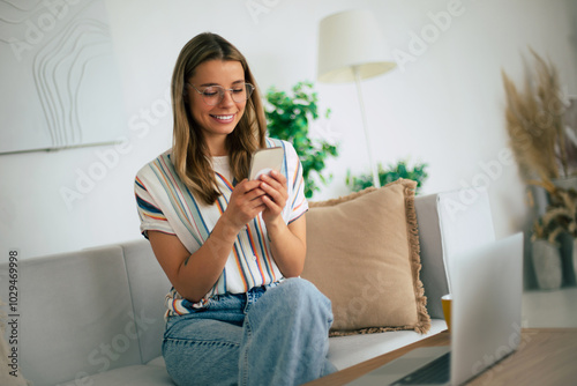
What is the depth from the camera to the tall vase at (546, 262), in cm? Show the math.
Edges: (544, 240), (548, 289)
Real size parallel to the image plane ≈ 35.4 cm
Size in pixels = √((548 − 544)² + (289 − 240)²) = 49 px
Focal length ≈ 550 px
Depth = focal length × real size / size in pixels = 550 × 35.4 / 49 = 397.3 cm
